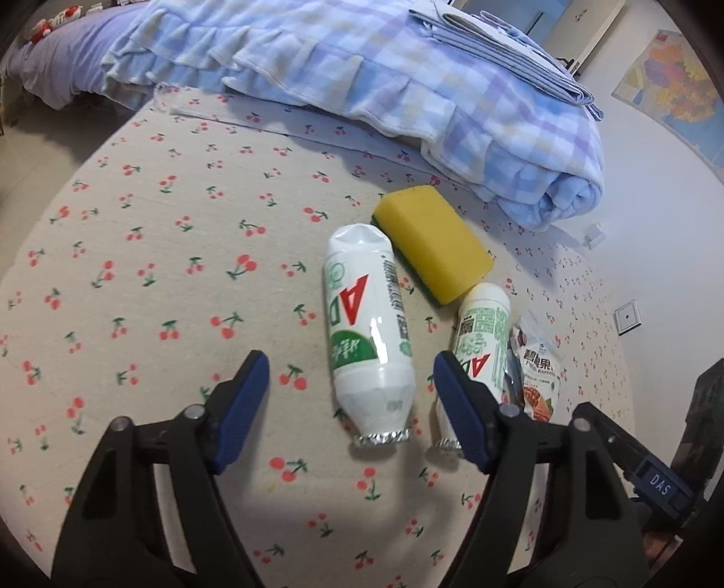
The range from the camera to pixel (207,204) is 159 mm.
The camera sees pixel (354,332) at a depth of 122 mm.
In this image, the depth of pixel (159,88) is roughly 186 mm.
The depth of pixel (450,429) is 122 mm.
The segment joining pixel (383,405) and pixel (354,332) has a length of 35 mm.
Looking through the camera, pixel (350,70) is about 184 mm away.
